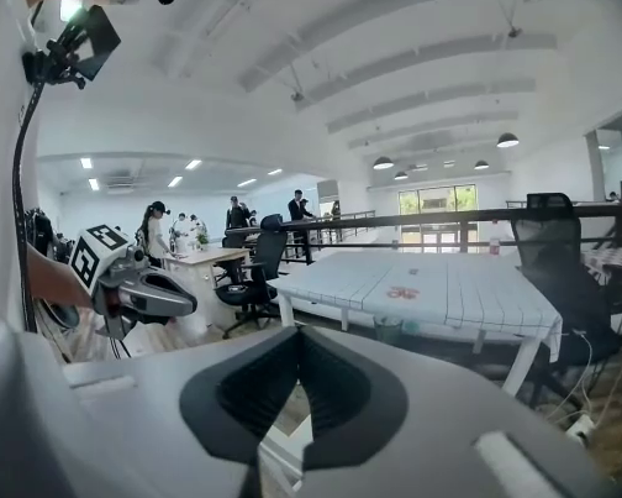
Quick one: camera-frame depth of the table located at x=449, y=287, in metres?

Approx. 0.68 meters

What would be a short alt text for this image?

Gripper view of a bright, open workspace

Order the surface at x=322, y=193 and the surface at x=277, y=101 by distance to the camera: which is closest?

The surface at x=277, y=101

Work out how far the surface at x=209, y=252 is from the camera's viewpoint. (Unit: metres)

Approx. 2.42 meters

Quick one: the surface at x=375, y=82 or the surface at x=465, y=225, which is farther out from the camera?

The surface at x=375, y=82

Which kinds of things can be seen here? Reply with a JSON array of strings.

["table", "checked tablecloth", "office chairs", "people", "hanging lamps", "railing", "gripper", "black-and-white square marker", "white cable"]

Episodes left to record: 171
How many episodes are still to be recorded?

171 episodes

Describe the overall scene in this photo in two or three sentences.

A wide-angle view shows a bright, white-walled room with a curved, ribbed ceiling and hanging lamps. A table with a pale checked cloth stands beyond the dark gripper fingers, with black office chairs nearby. Several people are standing in the background on the left.

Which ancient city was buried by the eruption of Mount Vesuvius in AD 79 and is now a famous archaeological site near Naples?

The city was Pompeii.

